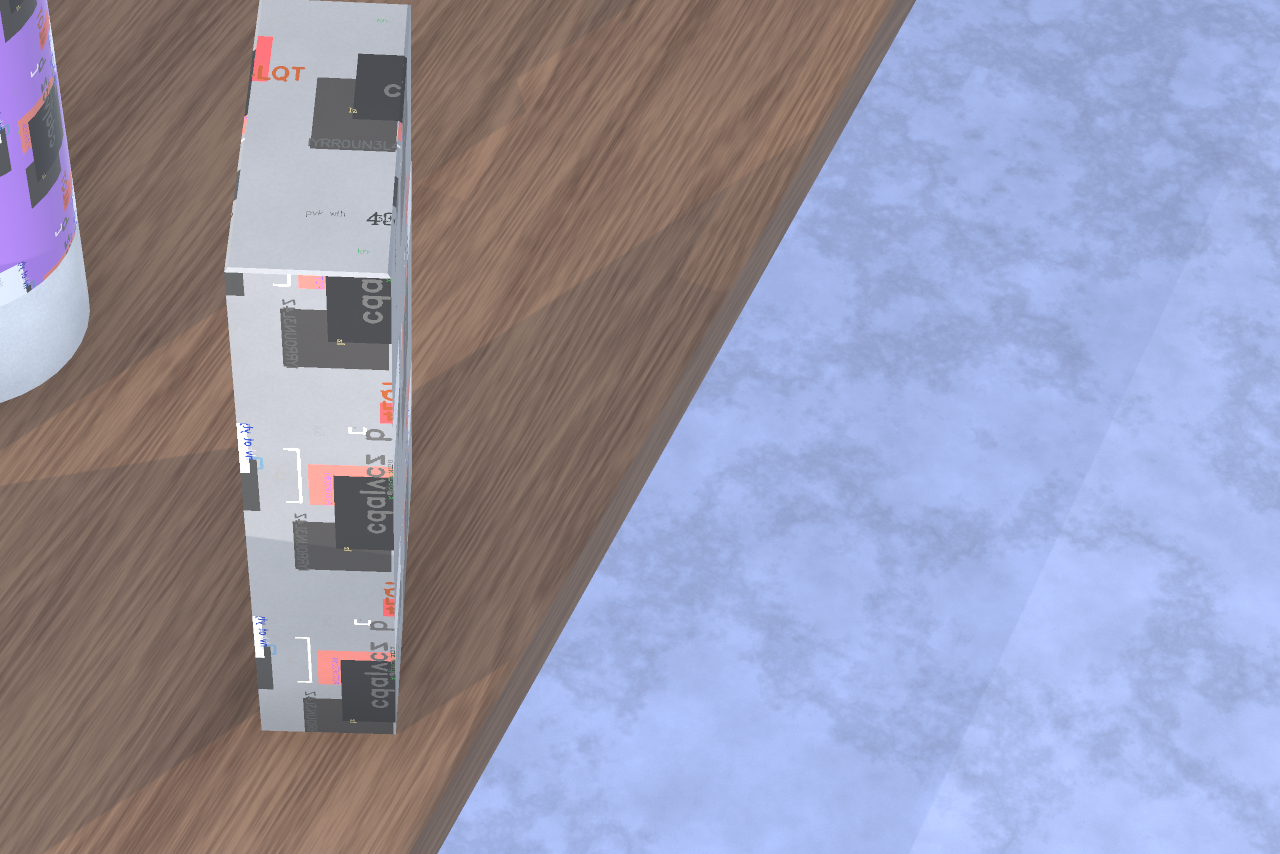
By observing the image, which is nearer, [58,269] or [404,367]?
[404,367]

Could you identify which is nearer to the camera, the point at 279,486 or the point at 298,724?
the point at 279,486

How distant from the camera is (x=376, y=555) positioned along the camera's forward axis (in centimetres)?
64.3

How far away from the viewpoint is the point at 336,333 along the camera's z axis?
1.902 ft

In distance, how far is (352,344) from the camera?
583 mm

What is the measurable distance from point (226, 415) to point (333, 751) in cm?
12.4

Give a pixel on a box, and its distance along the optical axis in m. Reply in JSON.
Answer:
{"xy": [325, 358], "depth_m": 0.586}

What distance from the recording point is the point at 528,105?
87.0 cm

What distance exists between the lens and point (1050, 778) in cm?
182.0

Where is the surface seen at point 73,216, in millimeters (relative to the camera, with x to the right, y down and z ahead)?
(-166, -62, 759)

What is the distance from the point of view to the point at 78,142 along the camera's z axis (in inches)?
33.23

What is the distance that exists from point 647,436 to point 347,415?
194mm

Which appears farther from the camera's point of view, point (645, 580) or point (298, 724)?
point (645, 580)

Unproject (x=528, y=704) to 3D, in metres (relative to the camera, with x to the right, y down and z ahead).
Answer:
(-0.079, 0.197, 1.831)

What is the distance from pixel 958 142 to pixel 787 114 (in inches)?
54.54

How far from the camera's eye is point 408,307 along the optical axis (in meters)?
0.683

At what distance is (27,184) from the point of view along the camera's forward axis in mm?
720

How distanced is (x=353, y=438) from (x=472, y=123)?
275 millimetres
